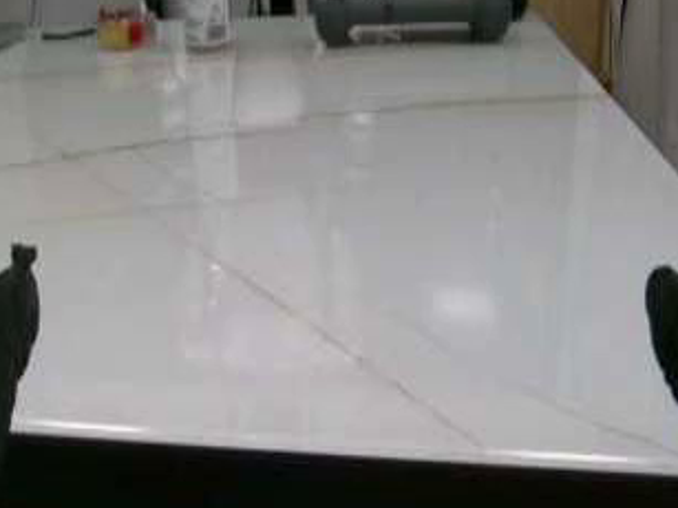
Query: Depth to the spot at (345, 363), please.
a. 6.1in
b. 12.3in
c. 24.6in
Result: b
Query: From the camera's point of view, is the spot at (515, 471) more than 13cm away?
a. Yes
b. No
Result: a
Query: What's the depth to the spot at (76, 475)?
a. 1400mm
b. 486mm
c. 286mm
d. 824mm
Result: c
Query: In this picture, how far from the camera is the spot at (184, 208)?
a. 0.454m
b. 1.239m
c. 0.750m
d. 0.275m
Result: a
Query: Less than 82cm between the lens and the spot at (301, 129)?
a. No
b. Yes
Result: b
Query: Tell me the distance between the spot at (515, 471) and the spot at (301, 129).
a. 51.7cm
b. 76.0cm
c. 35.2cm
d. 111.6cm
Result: c
